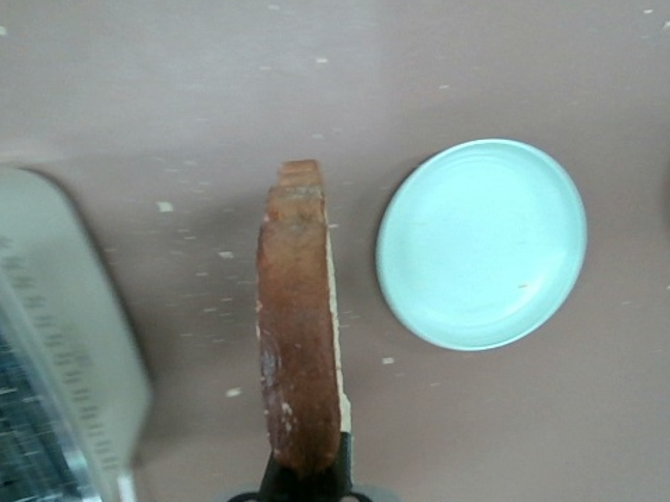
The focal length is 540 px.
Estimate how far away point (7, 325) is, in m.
0.29
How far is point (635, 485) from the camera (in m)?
0.63
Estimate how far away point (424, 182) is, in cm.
48.6
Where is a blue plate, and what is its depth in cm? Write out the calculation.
Pixel: (483, 234)
Endpoints: (481, 140), (481, 348)
Apparent size = 348 - 140 = 208 px
True size ~ 19.9 cm
Depth = focal length * true size / apparent size = 540 * 19.9 / 208 = 51.7 cm
